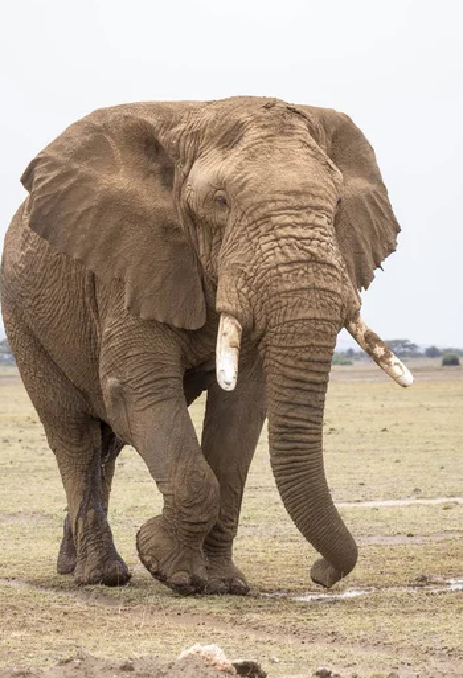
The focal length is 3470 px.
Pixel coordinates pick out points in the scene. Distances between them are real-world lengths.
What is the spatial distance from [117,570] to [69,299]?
1684mm

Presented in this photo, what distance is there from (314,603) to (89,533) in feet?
11.3

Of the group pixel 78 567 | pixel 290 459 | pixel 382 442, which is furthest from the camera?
pixel 382 442

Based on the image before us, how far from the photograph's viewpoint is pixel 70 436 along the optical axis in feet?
74.5

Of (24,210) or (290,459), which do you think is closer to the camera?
(290,459)

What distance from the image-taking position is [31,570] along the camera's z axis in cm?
2230

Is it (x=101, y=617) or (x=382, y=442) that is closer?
(x=101, y=617)

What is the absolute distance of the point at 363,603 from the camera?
18324 mm

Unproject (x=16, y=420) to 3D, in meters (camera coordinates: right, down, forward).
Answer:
(-3.61, 1.38, 58.22)

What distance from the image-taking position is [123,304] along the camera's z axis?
19560 mm

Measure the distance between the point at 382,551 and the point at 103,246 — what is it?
4285 mm

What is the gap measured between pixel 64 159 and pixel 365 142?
71.0 inches

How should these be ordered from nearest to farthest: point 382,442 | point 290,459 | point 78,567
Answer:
1. point 290,459
2. point 78,567
3. point 382,442

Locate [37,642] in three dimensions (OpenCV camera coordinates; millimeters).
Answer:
(-866, 1360, 15522)

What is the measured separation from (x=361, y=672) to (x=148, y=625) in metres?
3.01

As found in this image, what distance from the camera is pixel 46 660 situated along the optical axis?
47.5 ft

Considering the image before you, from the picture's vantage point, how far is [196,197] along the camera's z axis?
60.4 ft

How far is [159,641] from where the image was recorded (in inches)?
623

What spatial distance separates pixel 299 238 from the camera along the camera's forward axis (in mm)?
16811

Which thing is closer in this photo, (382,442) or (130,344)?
(130,344)

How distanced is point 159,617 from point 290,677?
394 centimetres

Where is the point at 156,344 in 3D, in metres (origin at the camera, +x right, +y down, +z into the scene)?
(-0.42, 0.03, 19.30)

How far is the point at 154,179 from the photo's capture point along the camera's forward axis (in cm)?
1973
